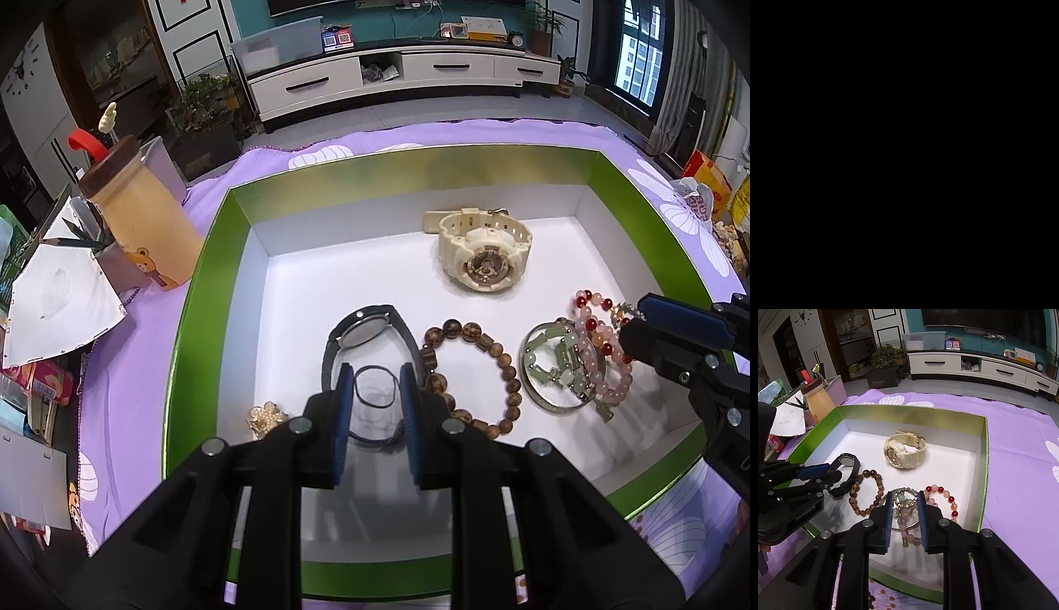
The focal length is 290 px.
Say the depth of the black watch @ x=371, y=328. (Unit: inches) 6.2 inches
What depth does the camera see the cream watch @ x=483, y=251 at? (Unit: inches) 6.1 inches
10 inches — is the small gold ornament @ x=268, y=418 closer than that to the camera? yes
